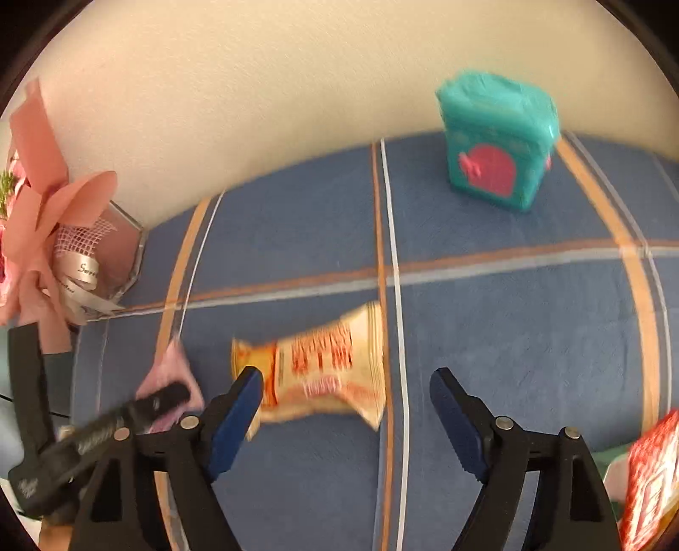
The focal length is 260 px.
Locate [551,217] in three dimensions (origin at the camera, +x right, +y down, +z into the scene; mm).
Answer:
(163, -64, 151)

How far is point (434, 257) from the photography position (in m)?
0.170

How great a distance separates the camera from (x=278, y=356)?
168mm

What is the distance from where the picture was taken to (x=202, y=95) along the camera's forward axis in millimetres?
203

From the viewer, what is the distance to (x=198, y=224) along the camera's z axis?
27.6 centimetres

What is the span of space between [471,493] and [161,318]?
319mm

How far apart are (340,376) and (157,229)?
0.370 meters

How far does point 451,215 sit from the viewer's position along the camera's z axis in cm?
17.9

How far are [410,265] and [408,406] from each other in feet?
0.303

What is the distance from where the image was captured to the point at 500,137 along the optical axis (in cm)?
11.6

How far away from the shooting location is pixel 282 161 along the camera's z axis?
0.986ft

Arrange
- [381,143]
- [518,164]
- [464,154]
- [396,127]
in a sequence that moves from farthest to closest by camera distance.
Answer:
[396,127], [381,143], [464,154], [518,164]

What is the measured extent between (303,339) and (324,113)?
0.251 metres

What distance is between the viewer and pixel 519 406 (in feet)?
0.390

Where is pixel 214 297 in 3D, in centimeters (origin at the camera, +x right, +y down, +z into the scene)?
(-11.8, -0.1, 21.8)

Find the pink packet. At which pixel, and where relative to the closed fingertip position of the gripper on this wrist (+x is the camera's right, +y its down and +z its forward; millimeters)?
(170, 373), offset (-137, 22, 36)

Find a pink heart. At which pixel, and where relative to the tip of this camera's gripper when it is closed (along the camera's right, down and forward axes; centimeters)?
(496, 157), offset (9.9, -13.0, 0.2)

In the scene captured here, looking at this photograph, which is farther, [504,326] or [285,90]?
[285,90]

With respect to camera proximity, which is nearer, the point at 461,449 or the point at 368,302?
the point at 461,449
